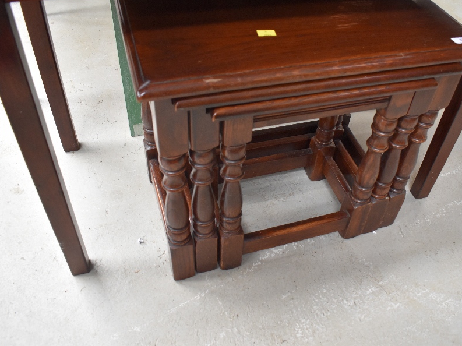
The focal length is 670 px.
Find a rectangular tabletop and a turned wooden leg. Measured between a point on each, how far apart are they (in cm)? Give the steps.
Rectangular tabletop: pixel (297, 43), depth ≈ 114.5 cm
Turned wooden leg: pixel (174, 185), depth ≈ 120.9 cm
Difference in the image plane ≈ 32.8 cm
Depth difference = 120.9 − 114.5 = 6.4 cm
Distance = √(difference in the image plane² + depth difference²) = √(32.8² + 6.4²) = 33.4 cm
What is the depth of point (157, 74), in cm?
104.8
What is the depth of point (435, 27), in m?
1.25
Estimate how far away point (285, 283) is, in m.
1.41
